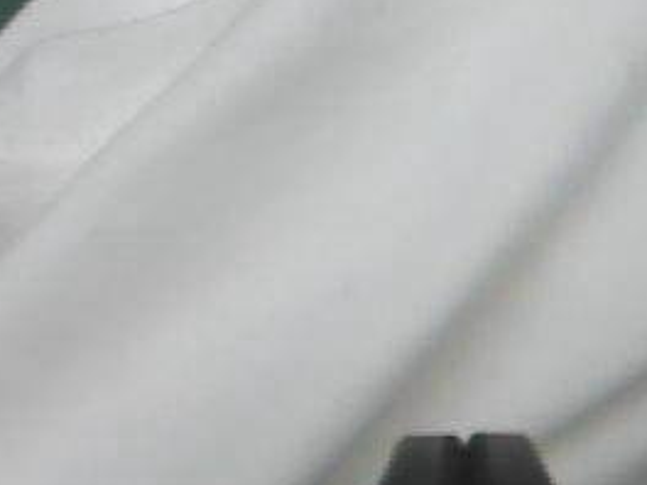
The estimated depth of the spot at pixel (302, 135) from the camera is 0.219 meters.
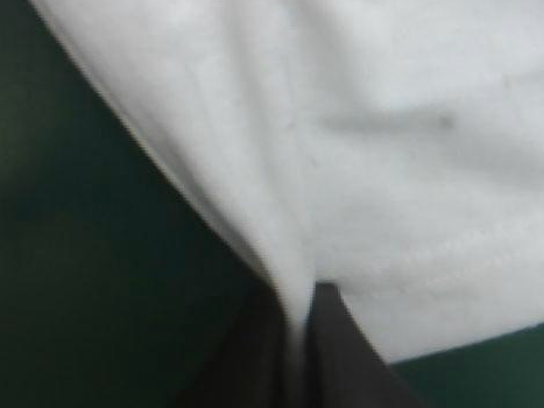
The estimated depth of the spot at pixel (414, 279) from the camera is 0.117 meters.
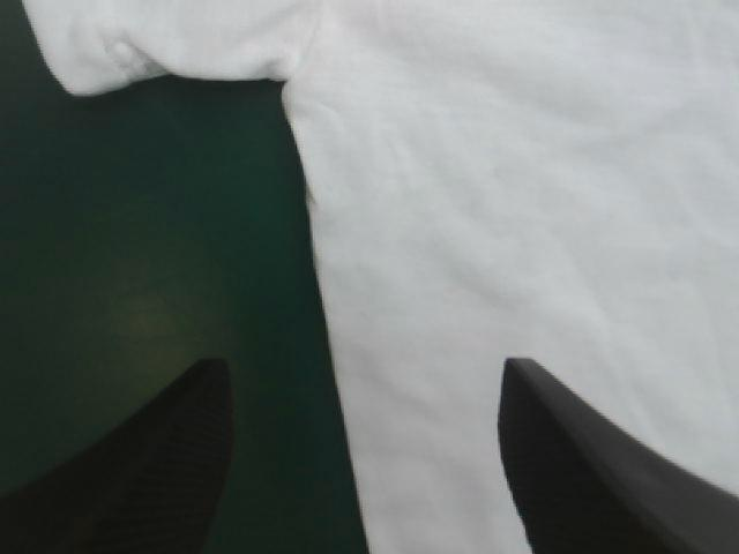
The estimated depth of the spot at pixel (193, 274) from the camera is 0.176 meters.
